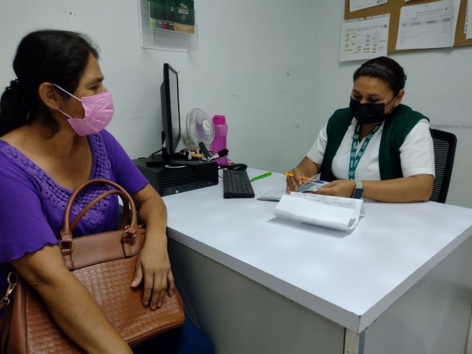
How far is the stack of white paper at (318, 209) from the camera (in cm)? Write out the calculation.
Edges: (276, 205), (362, 216)
Real span ≈ 27.3 cm
Span in the image = √((362 - 276)² + (216 - 205)²) = 87 px
Focal length ≈ 320 px
Distance from the camera = focal length · real span / span in the image = 320 · 27.3 / 87 = 100.4 cm
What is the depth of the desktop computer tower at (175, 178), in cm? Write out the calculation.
Edges: (141, 173), (217, 164)
Real span ≈ 32.9 cm
Span in the image = √((217 - 141)² + (173 - 164)²) = 77 px
Distance from the camera = focal length · real span / span in the image = 320 · 32.9 / 77 = 136.7 cm
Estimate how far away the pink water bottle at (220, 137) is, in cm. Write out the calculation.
Edges: (219, 114), (220, 165)
Real span ≈ 31.9 cm
Span in the image = √((220 - 219)² + (165 - 114)²) = 51 px
Distance from the camera = focal length · real span / span in the image = 320 · 31.9 / 51 = 200.2 cm
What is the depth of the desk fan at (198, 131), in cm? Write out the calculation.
Edges: (196, 107), (196, 148)
Real span ≈ 22.7 cm
Span in the image = 148 - 107 = 41 px
Distance from the camera = focal length · real span / span in the image = 320 · 22.7 / 41 = 177.2 cm
